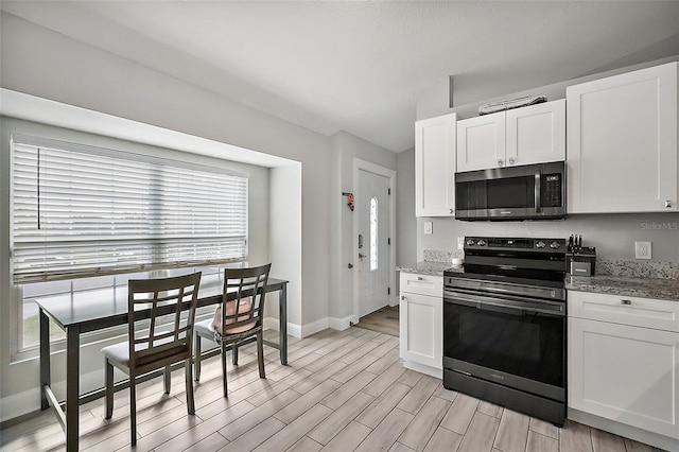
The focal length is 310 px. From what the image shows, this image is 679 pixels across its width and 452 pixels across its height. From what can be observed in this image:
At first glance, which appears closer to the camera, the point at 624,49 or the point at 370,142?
the point at 624,49

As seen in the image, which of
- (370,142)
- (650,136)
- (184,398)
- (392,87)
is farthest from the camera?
(370,142)

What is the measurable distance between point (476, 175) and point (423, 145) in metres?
0.60

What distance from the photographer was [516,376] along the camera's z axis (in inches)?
88.4

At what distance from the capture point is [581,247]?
2.49m

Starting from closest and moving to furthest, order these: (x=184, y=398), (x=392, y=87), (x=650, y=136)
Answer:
(x=650, y=136) → (x=184, y=398) → (x=392, y=87)

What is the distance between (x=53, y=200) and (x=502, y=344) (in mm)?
3585

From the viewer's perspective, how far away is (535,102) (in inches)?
97.8

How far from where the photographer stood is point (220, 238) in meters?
3.61

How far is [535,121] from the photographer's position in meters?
2.46

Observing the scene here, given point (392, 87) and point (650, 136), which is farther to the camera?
point (392, 87)

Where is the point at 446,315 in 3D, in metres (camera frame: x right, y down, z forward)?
(0.89, 0.75, 2.58)

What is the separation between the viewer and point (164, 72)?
7.97ft

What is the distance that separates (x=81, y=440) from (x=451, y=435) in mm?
2357

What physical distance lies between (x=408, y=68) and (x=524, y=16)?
930 mm

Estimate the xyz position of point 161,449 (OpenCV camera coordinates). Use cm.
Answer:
(-108, 135, 188)

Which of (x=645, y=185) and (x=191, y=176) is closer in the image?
(x=645, y=185)

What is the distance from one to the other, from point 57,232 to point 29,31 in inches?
54.2

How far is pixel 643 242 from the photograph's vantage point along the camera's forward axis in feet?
7.58

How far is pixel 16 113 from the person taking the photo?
2.10 metres

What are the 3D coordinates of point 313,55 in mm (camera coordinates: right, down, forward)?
(-212, -1390, 2531)

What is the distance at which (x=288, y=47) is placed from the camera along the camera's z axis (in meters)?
2.39

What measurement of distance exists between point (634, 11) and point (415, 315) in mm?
2759
